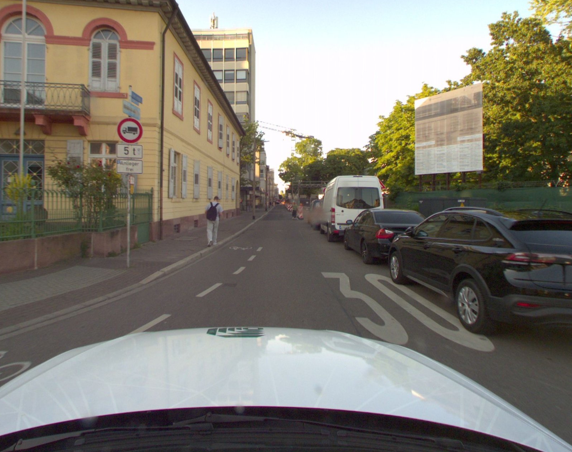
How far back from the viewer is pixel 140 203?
1151cm

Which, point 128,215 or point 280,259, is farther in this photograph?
point 128,215

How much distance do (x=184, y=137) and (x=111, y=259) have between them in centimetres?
925

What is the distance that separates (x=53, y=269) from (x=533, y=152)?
39421 millimetres

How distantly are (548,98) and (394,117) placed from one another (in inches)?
943

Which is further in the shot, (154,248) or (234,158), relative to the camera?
(234,158)

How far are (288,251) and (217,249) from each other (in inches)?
92.9

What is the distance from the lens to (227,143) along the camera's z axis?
2884 cm

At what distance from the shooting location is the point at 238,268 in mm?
8049

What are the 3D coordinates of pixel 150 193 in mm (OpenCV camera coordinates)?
(-5010, -1164, 11926)

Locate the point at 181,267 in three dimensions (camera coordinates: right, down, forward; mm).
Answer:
(-2510, 959, 7966)

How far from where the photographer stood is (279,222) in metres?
26.7

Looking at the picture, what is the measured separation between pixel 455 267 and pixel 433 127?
2623 cm

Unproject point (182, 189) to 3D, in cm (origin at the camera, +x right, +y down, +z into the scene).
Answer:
(-490, -167, 1555)

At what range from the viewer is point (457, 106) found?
88.3 feet

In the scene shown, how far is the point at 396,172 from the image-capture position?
165ft

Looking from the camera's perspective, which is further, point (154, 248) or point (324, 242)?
point (324, 242)

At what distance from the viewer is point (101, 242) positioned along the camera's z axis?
8.51 meters

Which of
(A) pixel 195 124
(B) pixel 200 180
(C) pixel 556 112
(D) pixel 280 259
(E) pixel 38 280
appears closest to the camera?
(E) pixel 38 280

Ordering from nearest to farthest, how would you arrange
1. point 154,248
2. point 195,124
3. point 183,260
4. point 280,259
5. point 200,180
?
1. point 183,260
2. point 280,259
3. point 154,248
4. point 195,124
5. point 200,180

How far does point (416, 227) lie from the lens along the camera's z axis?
6.62 metres

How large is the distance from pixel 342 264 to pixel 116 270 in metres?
5.26

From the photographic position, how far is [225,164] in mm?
27503
